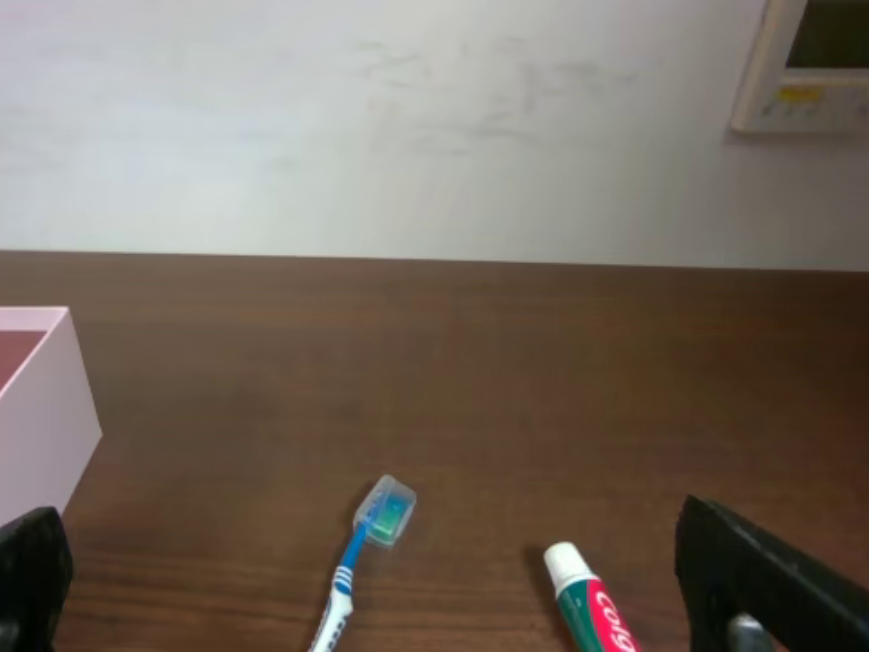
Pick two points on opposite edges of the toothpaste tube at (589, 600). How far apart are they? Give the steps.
True span ≈ 2.0 cm
Opposite edges: (564, 614), (605, 592)
Span in pixels = √((605 - 564)² + (614 - 592)²) = 47 px
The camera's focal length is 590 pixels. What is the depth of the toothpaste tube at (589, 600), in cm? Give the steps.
Depth = focal length × true span / span in pixels = 590 × 2.0 / 47 = 25.1 cm
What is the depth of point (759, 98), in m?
0.52
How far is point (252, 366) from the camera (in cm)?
44.9
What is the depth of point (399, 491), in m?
0.32
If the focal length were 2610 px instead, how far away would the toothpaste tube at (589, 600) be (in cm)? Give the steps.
Depth = focal length × true span / span in pixels = 2610 × 2.0 / 47 = 111.1 cm
